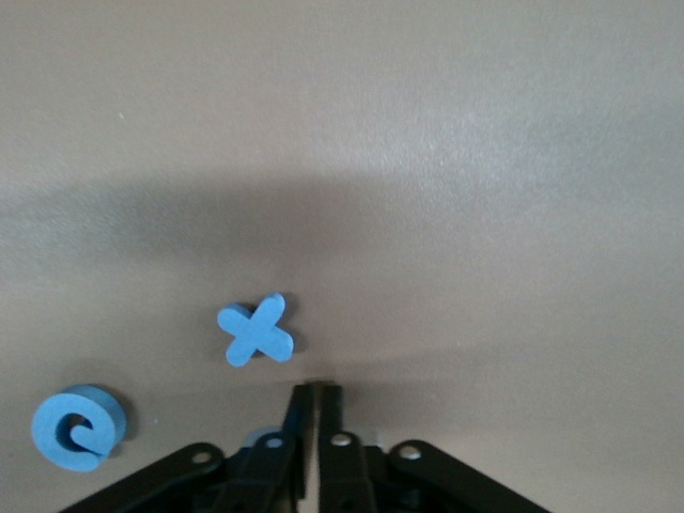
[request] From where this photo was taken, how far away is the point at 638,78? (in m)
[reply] 0.143 meters
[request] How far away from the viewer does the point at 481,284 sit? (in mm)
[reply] 155 millimeters
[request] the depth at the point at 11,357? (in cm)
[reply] 16.1 centimeters
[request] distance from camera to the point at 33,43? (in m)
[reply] 0.144 meters
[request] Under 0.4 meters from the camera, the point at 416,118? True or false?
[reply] true
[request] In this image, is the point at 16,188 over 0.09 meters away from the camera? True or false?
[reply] true
